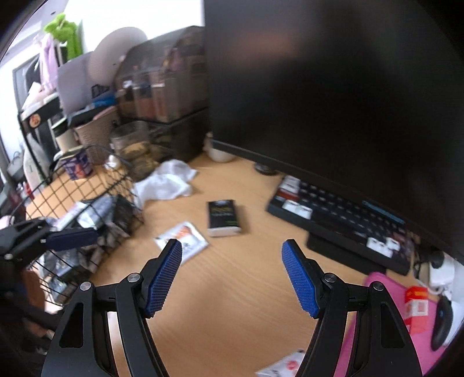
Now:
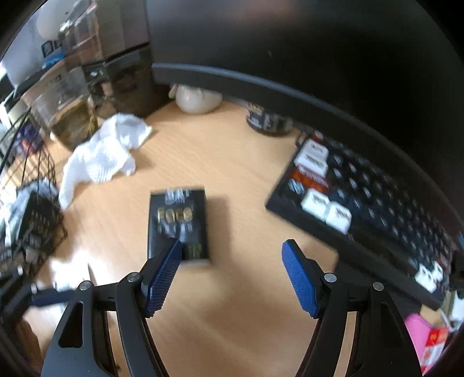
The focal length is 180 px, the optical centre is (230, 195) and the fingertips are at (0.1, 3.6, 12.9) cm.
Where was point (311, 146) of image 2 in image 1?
[288, 178]
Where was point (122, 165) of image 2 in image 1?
[183, 190]
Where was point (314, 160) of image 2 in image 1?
[290, 185]
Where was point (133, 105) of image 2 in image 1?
[180, 154]
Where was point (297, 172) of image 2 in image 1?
[280, 191]
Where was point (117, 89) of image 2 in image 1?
[173, 142]
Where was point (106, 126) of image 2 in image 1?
[165, 166]
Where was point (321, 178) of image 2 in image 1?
[293, 194]
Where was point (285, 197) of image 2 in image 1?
[274, 204]
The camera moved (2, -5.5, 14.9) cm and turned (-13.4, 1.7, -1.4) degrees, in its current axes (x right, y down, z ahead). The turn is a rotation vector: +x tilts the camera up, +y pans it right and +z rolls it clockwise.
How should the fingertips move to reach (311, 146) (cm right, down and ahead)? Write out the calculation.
Match in image 1: (288, 178)
Lens distortion: too large to triangulate
Depth ≈ 16.5 cm
Right of the camera ≈ 8.2 cm
Down from the camera ≈ -5.0 cm
Offset = (right, down, depth) − fingertips = (8.2, -5.0, 16.5) − (0.1, 3.6, 12.9) = (8.1, -8.6, 3.6) cm
If I closed now, would that point be between the fingertips? no
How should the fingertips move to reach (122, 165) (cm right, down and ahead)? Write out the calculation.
Match in image 1: (183, 190)
Lens distortion: too large to triangulate
Depth ≈ 16.9 cm
Right of the camera ≈ -11.9 cm
Down from the camera ≈ -3.3 cm
Offset = (right, down, depth) − fingertips = (-11.9, -3.3, 16.9) − (0.1, 3.6, 12.9) = (-12.0, -6.9, 4.0) cm
If I closed now, would that point be between the fingertips? no
